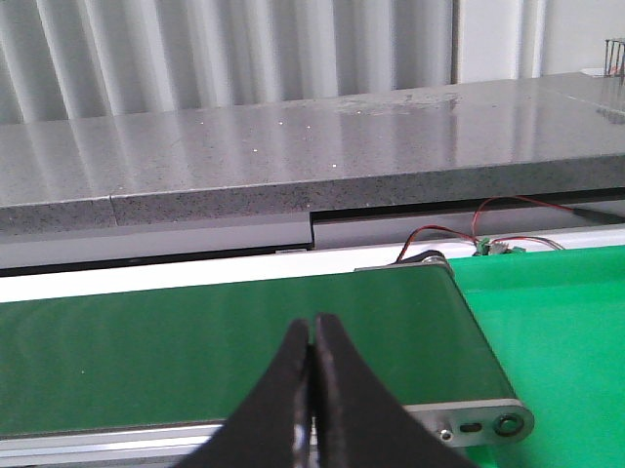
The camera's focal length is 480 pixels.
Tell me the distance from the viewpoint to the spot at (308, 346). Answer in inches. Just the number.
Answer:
3.8
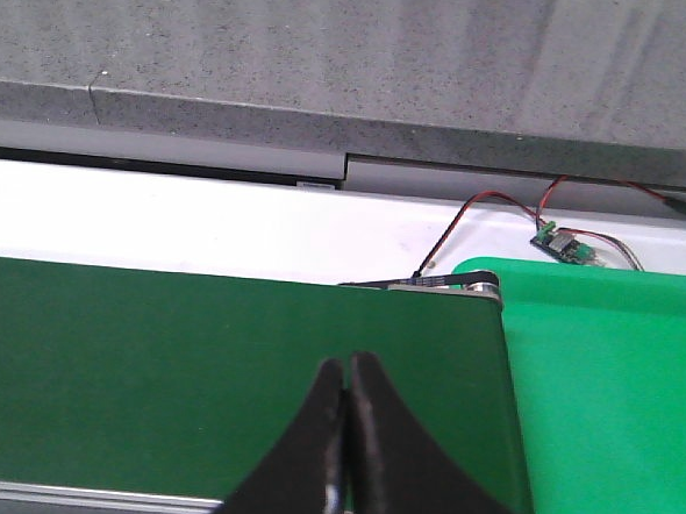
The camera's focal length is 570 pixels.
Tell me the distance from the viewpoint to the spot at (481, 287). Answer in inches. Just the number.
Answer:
15.6
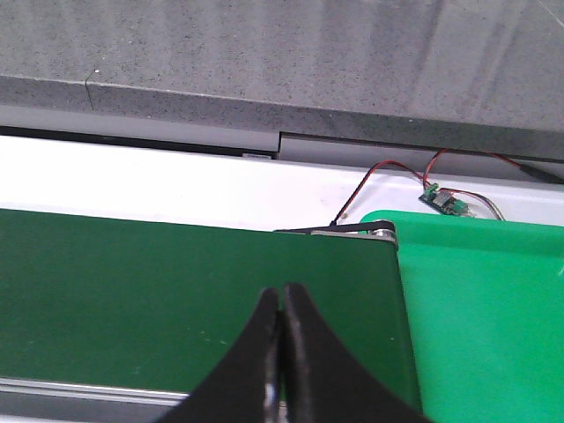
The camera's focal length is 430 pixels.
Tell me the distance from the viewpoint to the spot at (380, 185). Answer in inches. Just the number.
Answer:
21.6
